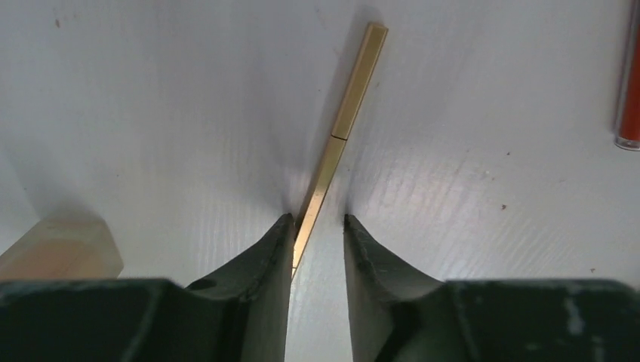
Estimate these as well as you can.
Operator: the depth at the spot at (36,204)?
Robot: approximately 14.8 centimeters
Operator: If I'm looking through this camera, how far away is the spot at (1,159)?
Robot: approximately 13.5 centimeters
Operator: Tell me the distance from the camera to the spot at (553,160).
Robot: approximately 13.2 centimeters
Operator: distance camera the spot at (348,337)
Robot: approximately 20.6 centimeters
